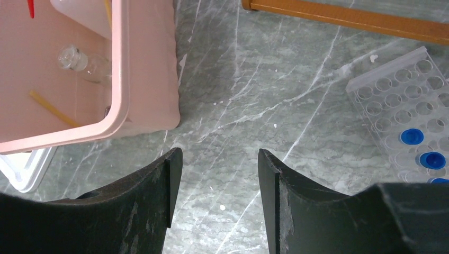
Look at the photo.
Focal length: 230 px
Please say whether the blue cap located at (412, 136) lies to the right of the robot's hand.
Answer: yep
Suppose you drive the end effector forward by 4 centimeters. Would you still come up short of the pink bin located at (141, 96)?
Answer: yep
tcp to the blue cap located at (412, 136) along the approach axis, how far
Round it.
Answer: 3 centimeters
